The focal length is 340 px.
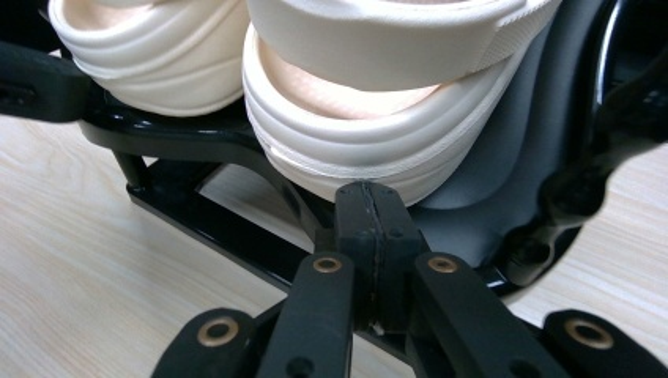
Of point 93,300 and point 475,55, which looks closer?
point 475,55

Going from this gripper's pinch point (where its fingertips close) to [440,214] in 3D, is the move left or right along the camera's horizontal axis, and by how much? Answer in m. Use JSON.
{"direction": "right", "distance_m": 0.037}

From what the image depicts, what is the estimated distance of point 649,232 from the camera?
28.7cm

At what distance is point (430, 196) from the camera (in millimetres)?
151

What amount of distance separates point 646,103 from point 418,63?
0.179ft

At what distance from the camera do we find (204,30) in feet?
0.45

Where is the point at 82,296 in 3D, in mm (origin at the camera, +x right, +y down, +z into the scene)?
(-163, 71, 221)

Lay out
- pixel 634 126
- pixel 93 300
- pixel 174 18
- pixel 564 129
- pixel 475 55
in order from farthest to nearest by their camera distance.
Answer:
1. pixel 93 300
2. pixel 564 129
3. pixel 174 18
4. pixel 475 55
5. pixel 634 126

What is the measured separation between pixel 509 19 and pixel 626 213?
303mm

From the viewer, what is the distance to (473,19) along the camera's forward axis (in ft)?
0.30

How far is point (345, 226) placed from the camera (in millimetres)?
82

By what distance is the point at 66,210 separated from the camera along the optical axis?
0.27 meters

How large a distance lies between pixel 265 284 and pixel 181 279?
57 millimetres

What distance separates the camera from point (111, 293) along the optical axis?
224 mm

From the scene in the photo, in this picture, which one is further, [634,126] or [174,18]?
[174,18]

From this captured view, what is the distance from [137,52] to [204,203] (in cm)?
14.7

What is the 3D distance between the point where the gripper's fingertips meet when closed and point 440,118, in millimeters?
42

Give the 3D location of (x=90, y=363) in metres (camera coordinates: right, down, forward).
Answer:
(-0.140, 0.100, 0.195)

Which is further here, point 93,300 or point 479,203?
point 93,300

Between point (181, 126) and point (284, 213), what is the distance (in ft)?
0.41

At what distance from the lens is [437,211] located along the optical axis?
0.484 feet

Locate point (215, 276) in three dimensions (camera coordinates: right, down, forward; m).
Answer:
(-0.082, 0.061, 0.237)

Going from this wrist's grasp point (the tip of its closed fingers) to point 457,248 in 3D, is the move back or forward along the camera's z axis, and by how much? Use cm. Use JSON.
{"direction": "forward", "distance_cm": 2.2}

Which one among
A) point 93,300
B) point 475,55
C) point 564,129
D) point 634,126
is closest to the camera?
point 634,126

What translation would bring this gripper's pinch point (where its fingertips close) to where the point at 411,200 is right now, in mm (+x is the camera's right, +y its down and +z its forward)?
(25, -1, 36)

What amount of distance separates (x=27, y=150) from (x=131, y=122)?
0.23 m

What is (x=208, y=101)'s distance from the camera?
0.527 feet
